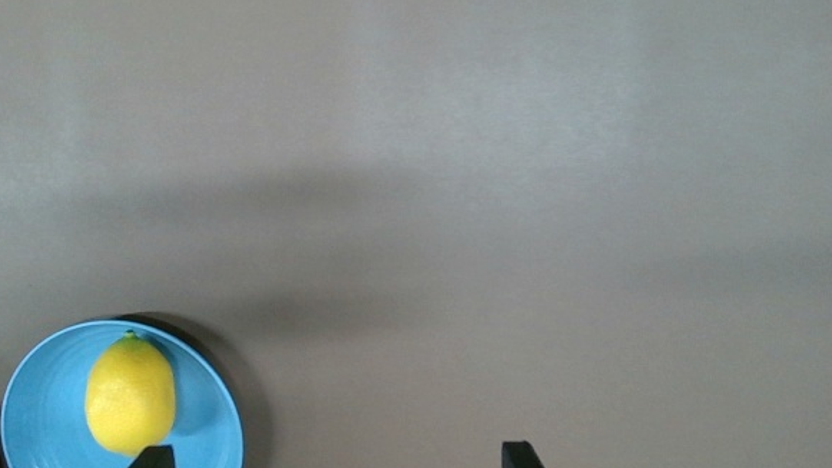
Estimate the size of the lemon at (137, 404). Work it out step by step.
Actual size ~ 7.6 cm
Edge pixels: (95, 363), (167, 434)
Apparent size = sqrt((167 - 95)**2 + (434 - 363)**2) = 101 px
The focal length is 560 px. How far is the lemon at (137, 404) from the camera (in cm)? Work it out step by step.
Depth = focal length * actual size / apparent size = 560 * 7.6 / 101 = 42.1 cm
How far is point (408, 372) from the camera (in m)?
0.45
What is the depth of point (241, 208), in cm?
43.3
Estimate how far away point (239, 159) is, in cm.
42.7
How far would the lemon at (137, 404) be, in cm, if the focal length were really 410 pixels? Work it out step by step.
Depth = focal length * actual size / apparent size = 410 * 7.6 / 101 = 30.9 cm
